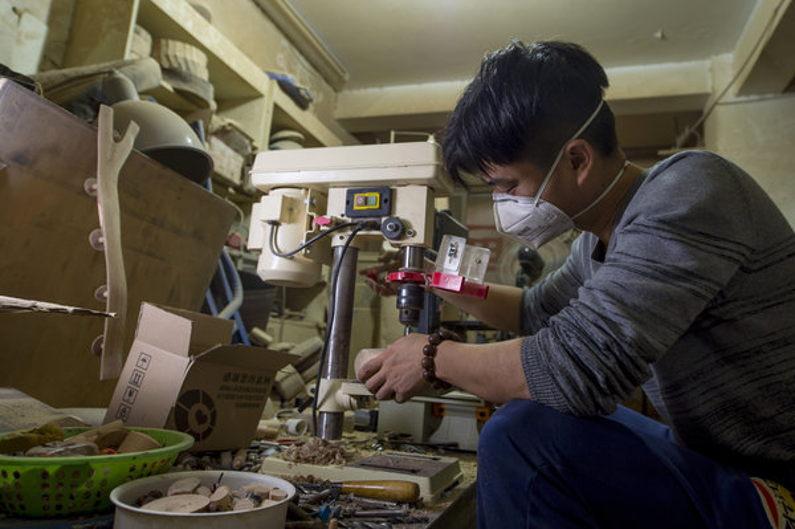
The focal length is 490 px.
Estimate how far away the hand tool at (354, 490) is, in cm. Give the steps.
Edges: (299, 490), (420, 490)
Physical span across the view ~ 16.4 cm
Span in the image = 420 - 299 = 121 px
Depth = focal length * physical span / span in the image = 490 * 16.4 / 121 = 66.4 cm
